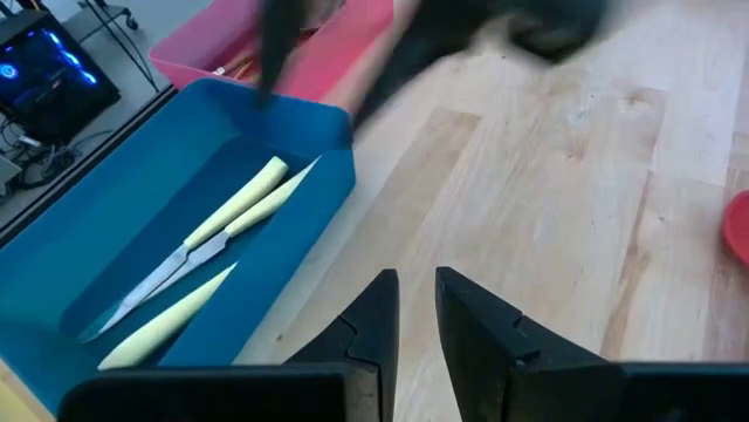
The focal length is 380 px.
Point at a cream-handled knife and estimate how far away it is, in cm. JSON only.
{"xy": [266, 179], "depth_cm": 33.8}
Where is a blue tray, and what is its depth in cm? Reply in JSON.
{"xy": [87, 251], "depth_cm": 32.9}
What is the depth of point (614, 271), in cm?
24.9
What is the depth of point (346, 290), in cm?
27.9
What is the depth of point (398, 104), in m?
0.39
